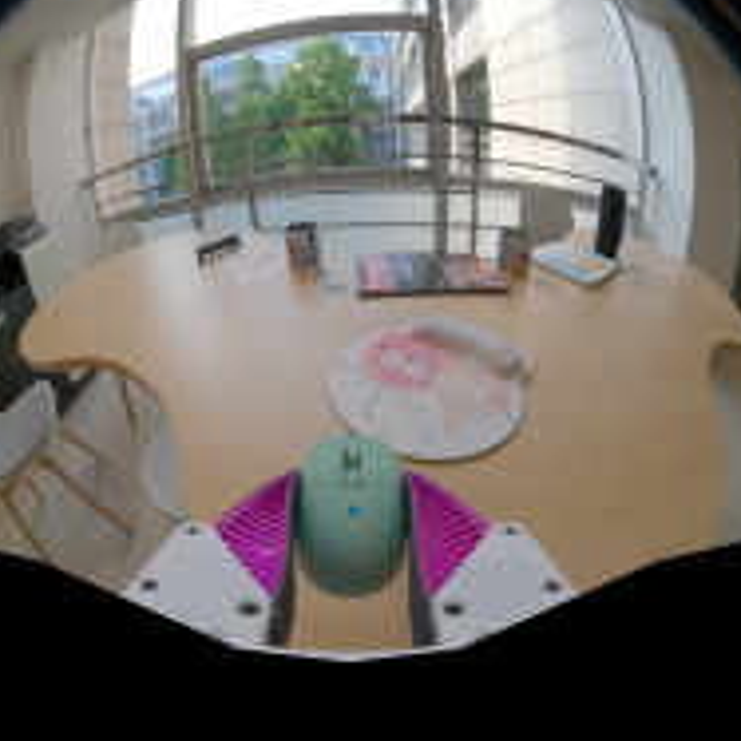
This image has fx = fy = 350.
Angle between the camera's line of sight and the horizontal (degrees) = 38
